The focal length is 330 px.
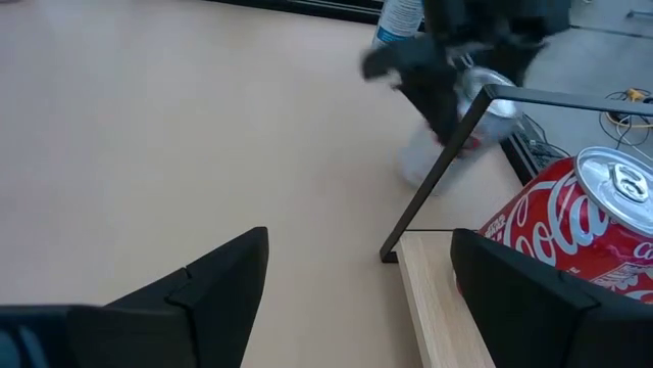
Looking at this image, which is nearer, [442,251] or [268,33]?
[442,251]

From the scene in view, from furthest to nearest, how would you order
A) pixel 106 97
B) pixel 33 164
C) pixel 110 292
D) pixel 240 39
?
pixel 240 39, pixel 106 97, pixel 33 164, pixel 110 292

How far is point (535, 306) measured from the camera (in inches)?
2.71

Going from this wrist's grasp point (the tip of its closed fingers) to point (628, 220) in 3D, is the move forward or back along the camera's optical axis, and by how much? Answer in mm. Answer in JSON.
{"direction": "forward", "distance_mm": 37}

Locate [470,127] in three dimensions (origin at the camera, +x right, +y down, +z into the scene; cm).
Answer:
(7.9, -3.2, 18.3)

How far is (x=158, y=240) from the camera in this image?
273 millimetres

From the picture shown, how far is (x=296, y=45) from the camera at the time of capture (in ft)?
1.630

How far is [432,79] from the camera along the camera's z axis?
0.778 feet

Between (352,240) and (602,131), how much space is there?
96.97 inches

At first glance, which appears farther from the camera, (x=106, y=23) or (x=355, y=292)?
(x=106, y=23)

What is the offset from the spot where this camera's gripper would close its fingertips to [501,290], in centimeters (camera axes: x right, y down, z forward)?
(3.1, 0.7, -2.9)

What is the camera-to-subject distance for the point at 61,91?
350mm

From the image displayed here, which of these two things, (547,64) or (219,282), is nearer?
(219,282)

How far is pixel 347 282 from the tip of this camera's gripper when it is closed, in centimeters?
18.7

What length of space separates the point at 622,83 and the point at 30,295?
3.561 metres

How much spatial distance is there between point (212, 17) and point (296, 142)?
0.277 meters

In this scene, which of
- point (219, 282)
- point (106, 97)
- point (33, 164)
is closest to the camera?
point (219, 282)

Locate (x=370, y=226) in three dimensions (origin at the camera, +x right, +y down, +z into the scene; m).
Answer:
(0.041, 0.040, 0.327)

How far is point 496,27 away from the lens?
0.822 ft

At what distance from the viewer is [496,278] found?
8.1cm

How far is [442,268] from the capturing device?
0.259m

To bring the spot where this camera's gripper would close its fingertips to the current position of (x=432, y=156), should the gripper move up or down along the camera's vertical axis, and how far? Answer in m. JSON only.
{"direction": "up", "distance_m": 0.047}

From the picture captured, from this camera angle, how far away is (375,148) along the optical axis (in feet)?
1.300

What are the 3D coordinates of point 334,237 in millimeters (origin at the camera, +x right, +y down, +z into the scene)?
(5, 48, 310)

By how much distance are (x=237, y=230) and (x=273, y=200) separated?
4.7cm

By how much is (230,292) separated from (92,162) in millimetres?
307

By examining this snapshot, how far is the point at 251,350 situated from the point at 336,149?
225mm
